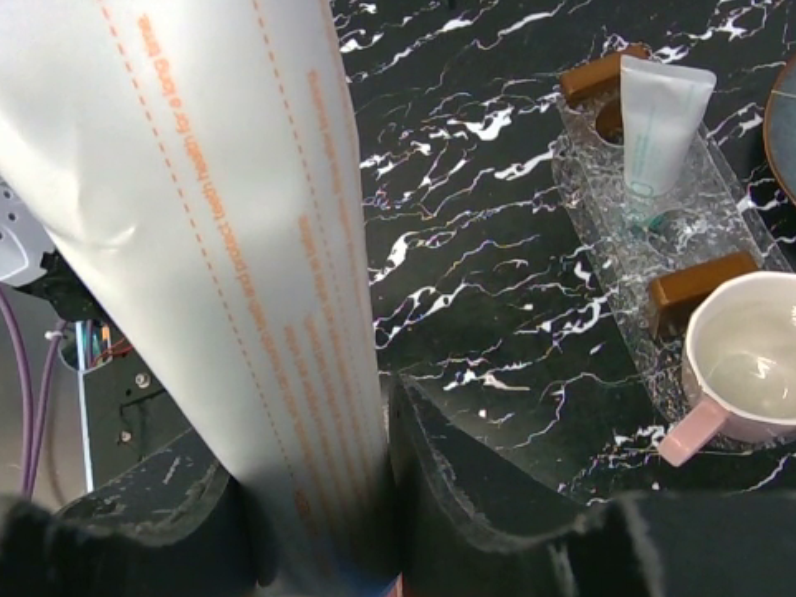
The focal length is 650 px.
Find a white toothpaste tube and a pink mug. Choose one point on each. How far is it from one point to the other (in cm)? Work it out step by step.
White toothpaste tube: pixel (662, 98), depth: about 35.3 cm
Pink mug: pixel (773, 343), depth: about 33.3 cm
Difference across the image: about 14.2 cm
Depth difference = 35.3 - 33.3 = 2.0 cm
Straight-line distance = sqrt(difference across the image^2 + depth difference^2) = sqrt(14.2^2 + 2.0^2) = 14.3 cm
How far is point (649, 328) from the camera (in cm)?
45.3
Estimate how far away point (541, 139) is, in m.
0.549
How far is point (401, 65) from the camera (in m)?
0.631
